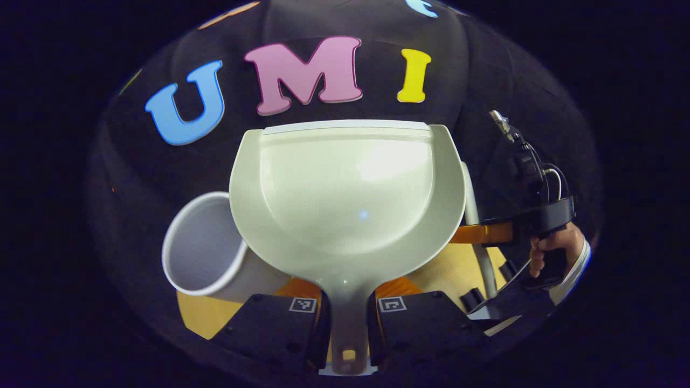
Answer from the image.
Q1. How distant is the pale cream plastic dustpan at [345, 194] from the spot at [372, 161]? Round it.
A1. approx. 4 cm

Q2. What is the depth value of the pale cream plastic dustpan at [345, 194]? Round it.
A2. approx. 15 cm

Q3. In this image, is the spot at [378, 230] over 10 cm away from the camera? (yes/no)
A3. yes

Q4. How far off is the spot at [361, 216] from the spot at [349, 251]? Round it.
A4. approx. 4 cm

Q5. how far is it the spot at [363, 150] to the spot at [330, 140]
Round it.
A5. approx. 3 cm

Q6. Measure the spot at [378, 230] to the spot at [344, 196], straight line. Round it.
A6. approx. 4 cm

